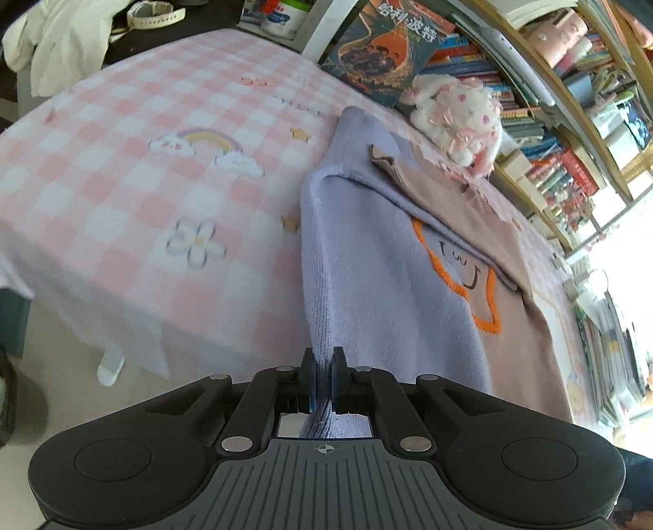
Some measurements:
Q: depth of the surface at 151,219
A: 6.9 in
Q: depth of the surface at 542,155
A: 24.1 in
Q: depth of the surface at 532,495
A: 1.5 in
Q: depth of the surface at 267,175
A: 9.8 in
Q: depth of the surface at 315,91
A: 16.1 in
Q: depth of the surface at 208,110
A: 10.3 in
